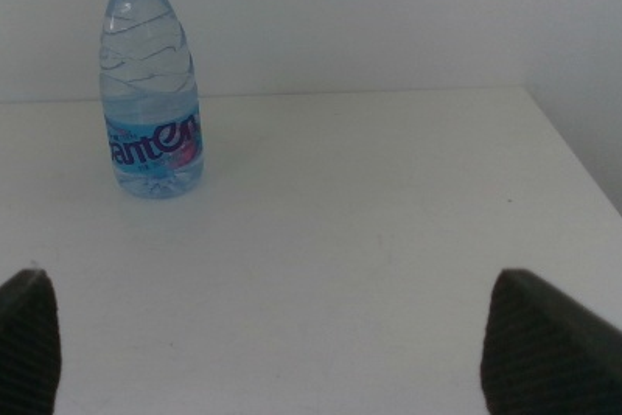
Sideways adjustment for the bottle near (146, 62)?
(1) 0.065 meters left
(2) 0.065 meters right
(1)
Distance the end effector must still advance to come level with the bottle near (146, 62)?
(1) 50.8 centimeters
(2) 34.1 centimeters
(2)
